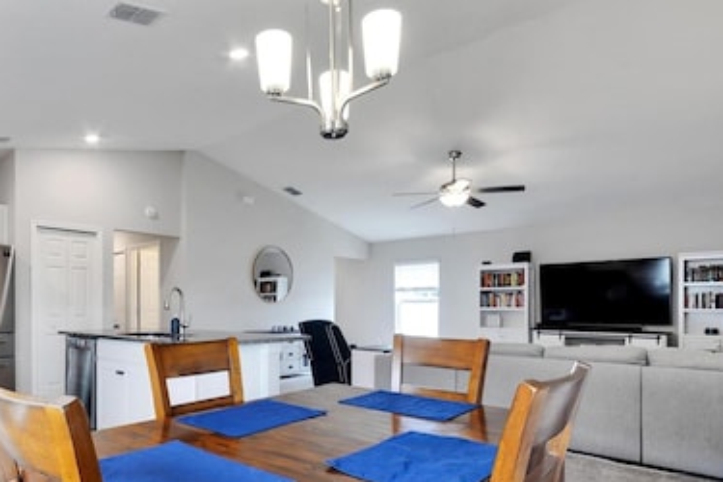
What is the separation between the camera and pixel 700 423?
139 inches

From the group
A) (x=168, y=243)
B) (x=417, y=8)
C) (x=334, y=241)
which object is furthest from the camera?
(x=334, y=241)

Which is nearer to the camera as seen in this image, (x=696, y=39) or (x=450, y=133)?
(x=696, y=39)

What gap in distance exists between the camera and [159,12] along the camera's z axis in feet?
9.50

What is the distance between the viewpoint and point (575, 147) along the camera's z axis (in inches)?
233

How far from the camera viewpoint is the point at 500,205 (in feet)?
24.5

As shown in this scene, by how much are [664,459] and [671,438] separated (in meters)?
0.16

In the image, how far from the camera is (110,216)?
5.70m

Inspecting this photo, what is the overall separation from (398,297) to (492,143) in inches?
157

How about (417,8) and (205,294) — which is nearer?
(417,8)

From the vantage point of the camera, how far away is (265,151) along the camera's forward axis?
6.45 meters

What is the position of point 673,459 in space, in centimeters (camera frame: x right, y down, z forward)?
(197, 142, 361)

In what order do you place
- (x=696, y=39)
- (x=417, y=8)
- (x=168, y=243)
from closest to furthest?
(x=417, y=8)
(x=696, y=39)
(x=168, y=243)

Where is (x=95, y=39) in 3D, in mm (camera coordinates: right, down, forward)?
(-1614, -1208, 3079)

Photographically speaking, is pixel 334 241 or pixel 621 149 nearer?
pixel 621 149

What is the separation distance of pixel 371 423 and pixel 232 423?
430 millimetres

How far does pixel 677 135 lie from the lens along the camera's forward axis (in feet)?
18.4

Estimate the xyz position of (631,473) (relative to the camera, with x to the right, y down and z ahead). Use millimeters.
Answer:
(1697, 1506, 3560)

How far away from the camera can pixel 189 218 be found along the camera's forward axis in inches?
251

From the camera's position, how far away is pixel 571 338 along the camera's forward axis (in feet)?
24.1

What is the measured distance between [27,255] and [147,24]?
10.7 feet

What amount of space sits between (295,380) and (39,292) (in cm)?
290

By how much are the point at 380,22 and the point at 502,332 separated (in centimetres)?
665
